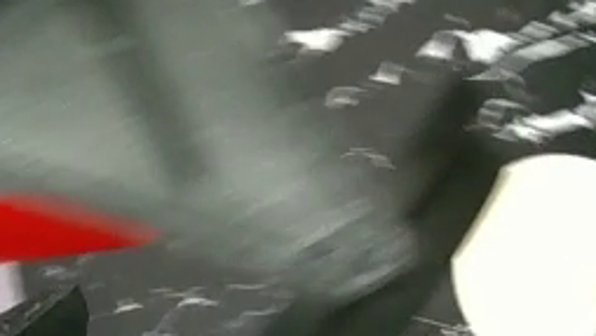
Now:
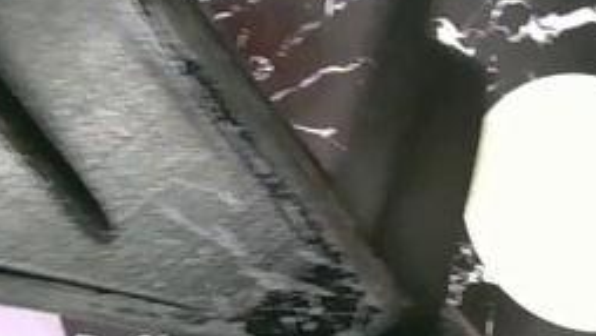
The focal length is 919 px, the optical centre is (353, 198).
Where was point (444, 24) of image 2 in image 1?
hidden
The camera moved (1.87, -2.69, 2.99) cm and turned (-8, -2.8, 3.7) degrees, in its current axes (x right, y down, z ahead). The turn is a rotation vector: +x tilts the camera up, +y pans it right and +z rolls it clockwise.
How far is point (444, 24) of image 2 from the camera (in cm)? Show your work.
Match in image 1: hidden, so can't triangulate
Depth ~ 43.1 cm
